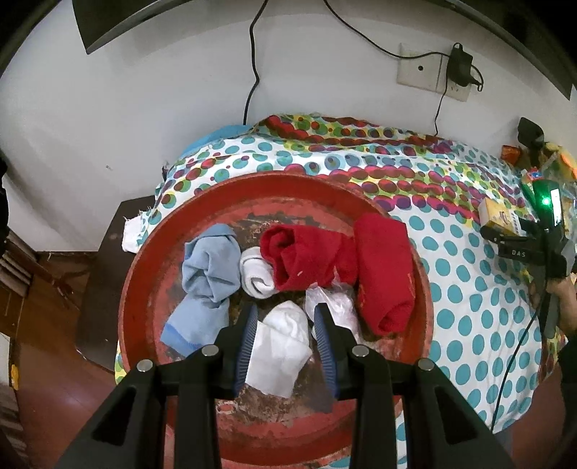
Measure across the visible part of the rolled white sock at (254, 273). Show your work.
Physical size ≈ 2.8 cm
Opposite edges: (241, 277), (272, 269)
Apparent size = √((272 - 241)² + (277 - 269)²) = 32 px
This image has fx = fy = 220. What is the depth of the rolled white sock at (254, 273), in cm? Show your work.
Depth = focal length · physical size / apparent size = 220 · 2.8 / 32 = 19.2 cm
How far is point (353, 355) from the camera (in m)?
0.072
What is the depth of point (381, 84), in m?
0.293
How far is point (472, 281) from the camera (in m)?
0.206
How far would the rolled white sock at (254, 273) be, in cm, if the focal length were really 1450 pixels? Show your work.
Depth = focal length · physical size / apparent size = 1450 · 2.8 / 32 = 126.9 cm
